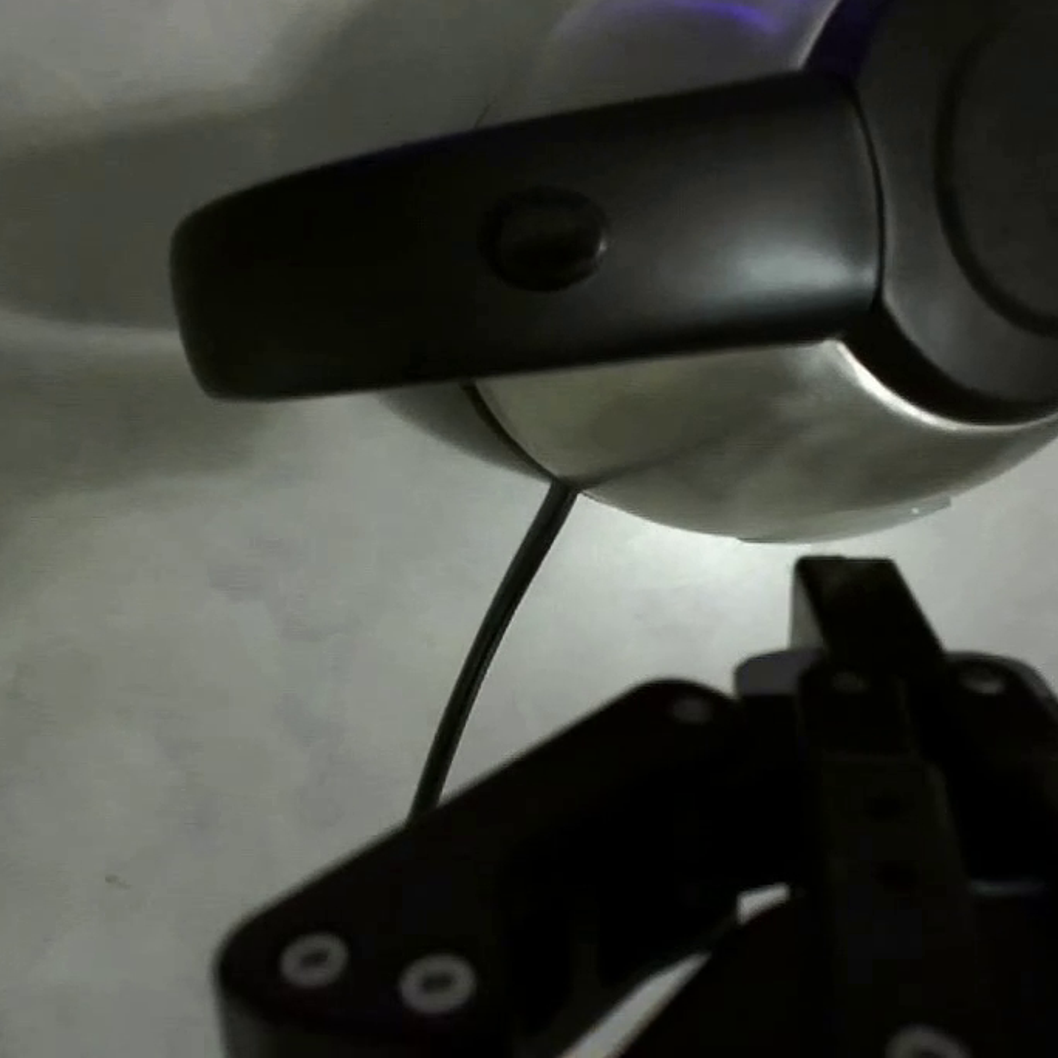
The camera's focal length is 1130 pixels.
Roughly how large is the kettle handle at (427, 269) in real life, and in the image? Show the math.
Actual span ≈ 11.8 cm
Edge pixels: (178, 311), (876, 194)
Span in pixels = √((876 - 178)² + (311 - 194)²) = 708 px
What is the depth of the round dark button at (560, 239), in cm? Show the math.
Actual span ≈ 1.8 cm
Edge pixels: (481, 239), (607, 239)
Span in pixels = 607 - 481 = 126 px
Depth = focal length · actual span / span in pixels = 1130 · 1.8 / 126 = 16.1 cm
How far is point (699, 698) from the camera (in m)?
0.12
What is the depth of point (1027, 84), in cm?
18.8
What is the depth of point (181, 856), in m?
0.38
